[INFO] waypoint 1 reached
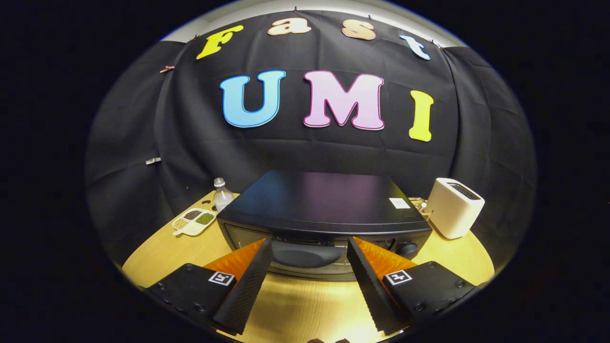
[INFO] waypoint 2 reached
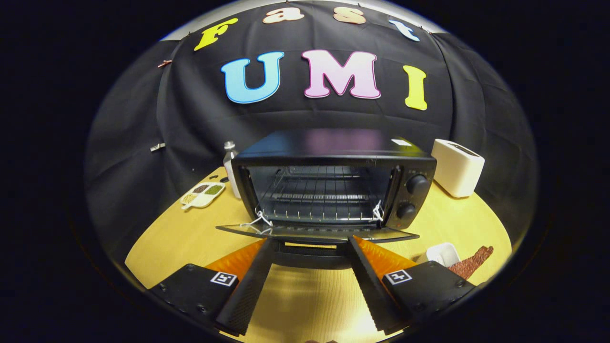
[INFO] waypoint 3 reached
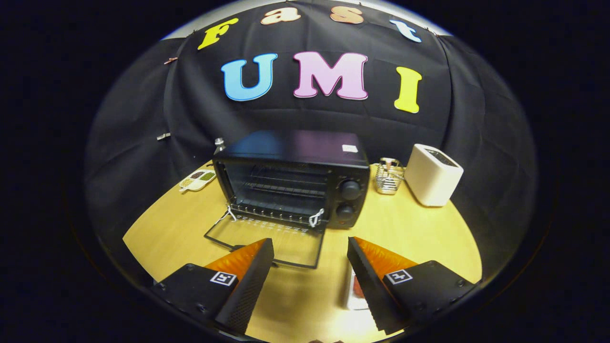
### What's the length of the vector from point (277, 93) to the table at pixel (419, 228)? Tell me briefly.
roughly 32.4in

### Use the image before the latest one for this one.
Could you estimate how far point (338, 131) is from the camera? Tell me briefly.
Estimated at 13.8in.

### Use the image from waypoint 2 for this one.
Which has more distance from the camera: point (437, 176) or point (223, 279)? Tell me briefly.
point (437, 176)

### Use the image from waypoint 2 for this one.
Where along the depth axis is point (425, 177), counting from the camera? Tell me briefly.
Close to 7.8in.

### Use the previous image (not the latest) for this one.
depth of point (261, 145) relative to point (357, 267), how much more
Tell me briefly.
by 6.9in

